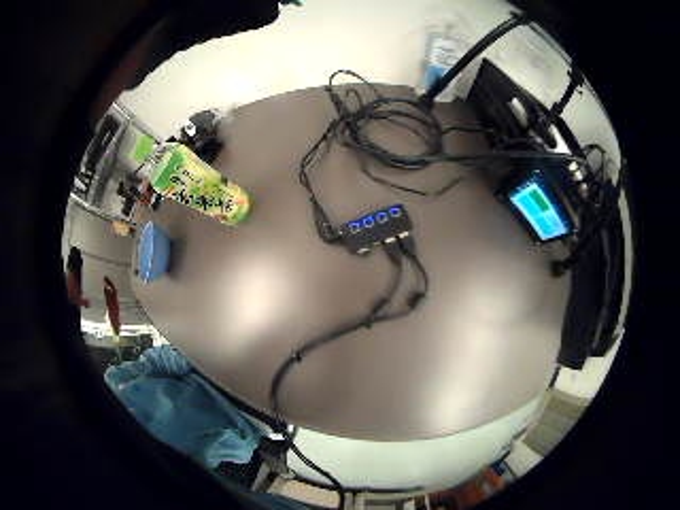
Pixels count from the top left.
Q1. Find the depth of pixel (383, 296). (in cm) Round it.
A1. approximately 19 centimeters

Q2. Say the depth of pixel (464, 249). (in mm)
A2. approximately 186 millimeters

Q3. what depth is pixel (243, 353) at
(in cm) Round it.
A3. approximately 20 centimeters

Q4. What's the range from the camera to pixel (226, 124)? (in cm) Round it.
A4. approximately 35 centimeters

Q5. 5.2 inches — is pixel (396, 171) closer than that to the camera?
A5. no

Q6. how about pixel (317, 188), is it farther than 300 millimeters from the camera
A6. no

